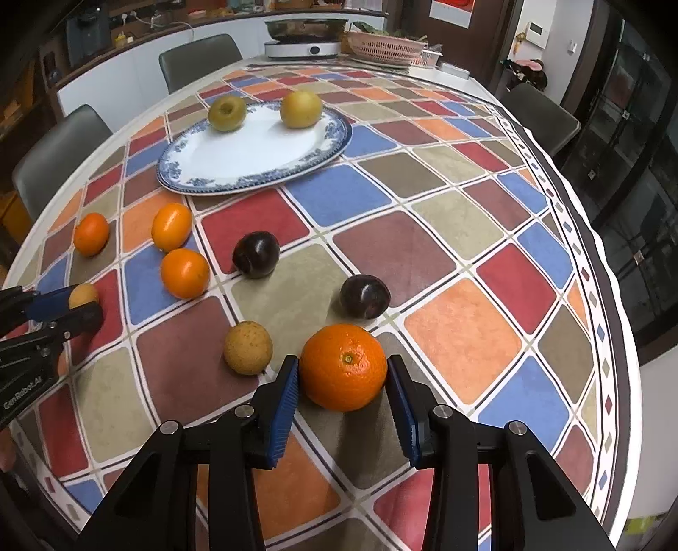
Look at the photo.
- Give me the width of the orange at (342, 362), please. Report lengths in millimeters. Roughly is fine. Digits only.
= 38
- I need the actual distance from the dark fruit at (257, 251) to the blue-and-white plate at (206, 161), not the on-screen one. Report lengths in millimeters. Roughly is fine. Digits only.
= 168
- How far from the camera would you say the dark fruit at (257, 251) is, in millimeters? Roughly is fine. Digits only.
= 141
